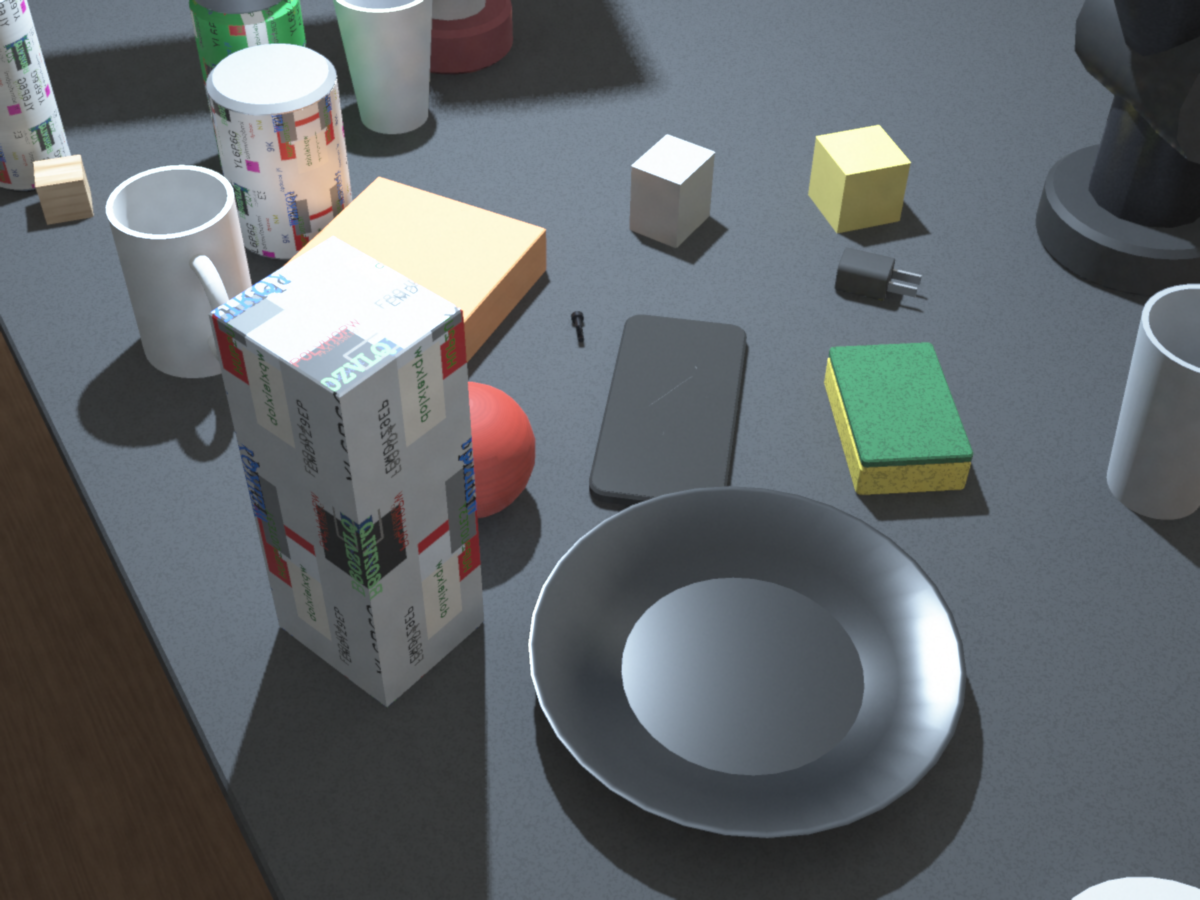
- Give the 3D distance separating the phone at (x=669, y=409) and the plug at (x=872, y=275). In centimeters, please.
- Looks like 16.3 centimeters.
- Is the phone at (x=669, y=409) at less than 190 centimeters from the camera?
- yes
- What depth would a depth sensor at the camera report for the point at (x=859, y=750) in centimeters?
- It's 64.3 centimeters away.
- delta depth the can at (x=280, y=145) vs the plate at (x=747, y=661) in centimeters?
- It's 15.3 centimeters deeper.
